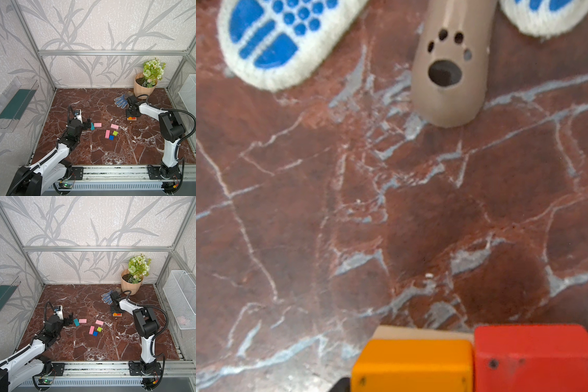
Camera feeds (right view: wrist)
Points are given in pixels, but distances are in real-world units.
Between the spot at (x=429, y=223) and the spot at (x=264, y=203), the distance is 5.0 centimetres.
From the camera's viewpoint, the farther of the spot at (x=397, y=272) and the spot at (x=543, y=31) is the spot at (x=397, y=272).
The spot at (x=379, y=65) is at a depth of 10.7 centimetres.
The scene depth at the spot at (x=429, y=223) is 10.8 centimetres.
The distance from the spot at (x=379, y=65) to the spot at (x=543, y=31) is 4.8 centimetres.
